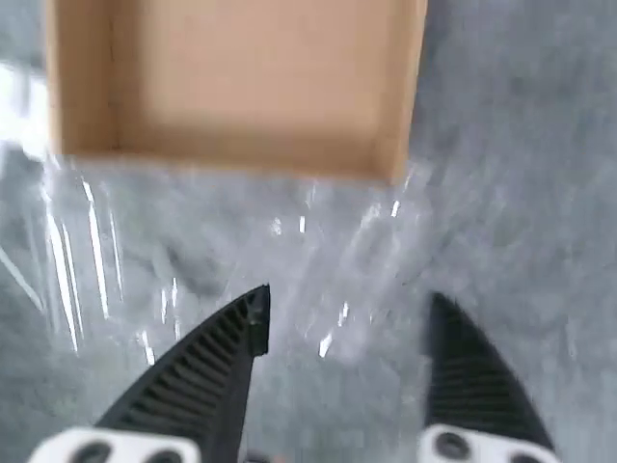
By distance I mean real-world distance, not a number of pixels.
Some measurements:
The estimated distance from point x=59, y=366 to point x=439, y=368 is 26 centimetres.
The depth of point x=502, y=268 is 25 centimetres.
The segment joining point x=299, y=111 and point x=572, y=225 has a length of 16 centimetres.
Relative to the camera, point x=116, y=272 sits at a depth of 25 centimetres.
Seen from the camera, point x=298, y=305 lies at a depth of 26 centimetres.
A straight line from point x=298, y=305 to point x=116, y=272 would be 11 centimetres long.
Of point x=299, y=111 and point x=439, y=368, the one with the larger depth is point x=299, y=111.
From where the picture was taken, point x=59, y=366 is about 27 centimetres away.
